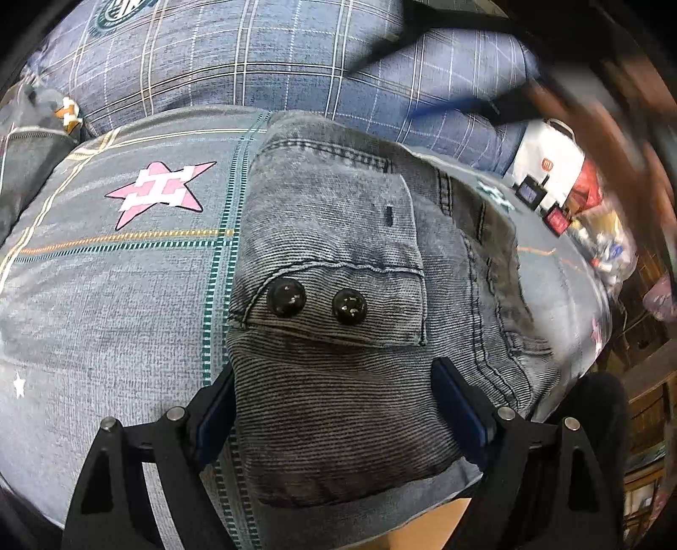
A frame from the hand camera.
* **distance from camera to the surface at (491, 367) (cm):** 11.4
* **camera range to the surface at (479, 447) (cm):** 6.1
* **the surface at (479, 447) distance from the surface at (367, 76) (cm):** 50.8
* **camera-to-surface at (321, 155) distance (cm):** 13.7
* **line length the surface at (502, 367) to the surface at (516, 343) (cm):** 2.9
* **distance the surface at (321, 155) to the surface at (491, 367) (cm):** 15.0
